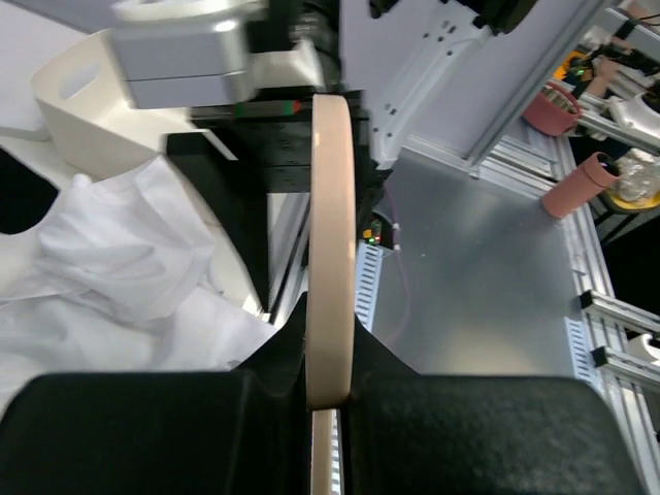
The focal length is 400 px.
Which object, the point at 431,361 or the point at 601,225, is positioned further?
the point at 601,225

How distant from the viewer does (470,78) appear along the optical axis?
2.388 feet

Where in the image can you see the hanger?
(330, 236)

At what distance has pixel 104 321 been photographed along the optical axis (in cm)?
41.5

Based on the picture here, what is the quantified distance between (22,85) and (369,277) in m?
0.610

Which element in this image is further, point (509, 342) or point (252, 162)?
point (509, 342)

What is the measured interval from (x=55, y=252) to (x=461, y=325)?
1.750ft

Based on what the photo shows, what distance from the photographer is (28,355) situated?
379 millimetres

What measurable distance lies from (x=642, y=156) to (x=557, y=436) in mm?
2078

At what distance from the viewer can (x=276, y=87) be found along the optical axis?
0.167 metres

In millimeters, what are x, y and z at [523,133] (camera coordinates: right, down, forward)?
(481, -295, 1001)

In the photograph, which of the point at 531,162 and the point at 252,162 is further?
the point at 531,162

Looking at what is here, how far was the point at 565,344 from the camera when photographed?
0.640 metres

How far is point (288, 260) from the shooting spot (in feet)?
1.911

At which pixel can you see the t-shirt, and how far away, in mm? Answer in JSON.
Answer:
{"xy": [124, 268], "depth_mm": 413}

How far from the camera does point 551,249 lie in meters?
0.768

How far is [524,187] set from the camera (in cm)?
86.3

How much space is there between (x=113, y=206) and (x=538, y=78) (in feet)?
2.301

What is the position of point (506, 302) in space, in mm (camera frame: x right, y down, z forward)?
(287, 84, 656)
